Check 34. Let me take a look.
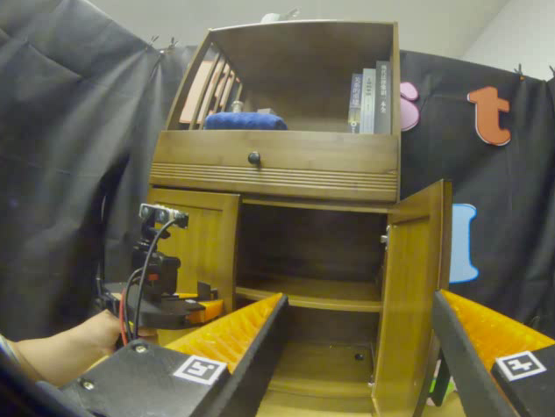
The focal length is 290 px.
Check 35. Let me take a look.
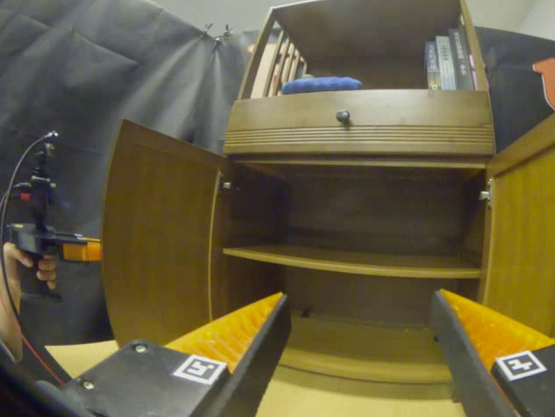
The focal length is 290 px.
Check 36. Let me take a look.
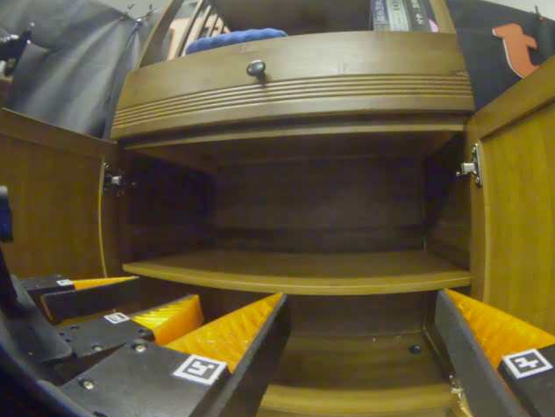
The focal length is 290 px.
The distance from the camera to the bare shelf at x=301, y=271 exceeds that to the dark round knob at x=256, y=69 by 5 inches.
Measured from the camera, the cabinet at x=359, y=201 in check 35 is 32 inches away.
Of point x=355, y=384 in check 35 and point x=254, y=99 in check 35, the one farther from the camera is point x=254, y=99 in check 35.
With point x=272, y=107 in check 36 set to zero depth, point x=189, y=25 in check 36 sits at 9 inches.
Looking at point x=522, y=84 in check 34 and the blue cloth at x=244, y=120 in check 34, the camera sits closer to the blue cloth at x=244, y=120 in check 34.
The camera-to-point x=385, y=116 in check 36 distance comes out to 11 inches.
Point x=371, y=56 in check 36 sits 11 inches from the camera.
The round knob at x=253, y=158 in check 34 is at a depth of 21 inches.
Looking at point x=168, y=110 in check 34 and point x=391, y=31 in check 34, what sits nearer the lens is point x=391, y=31 in check 34.
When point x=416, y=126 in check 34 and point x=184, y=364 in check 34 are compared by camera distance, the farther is point x=416, y=126 in check 34.
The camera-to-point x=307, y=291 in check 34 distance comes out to 26 inches.
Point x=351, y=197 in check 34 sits 19 inches from the camera.
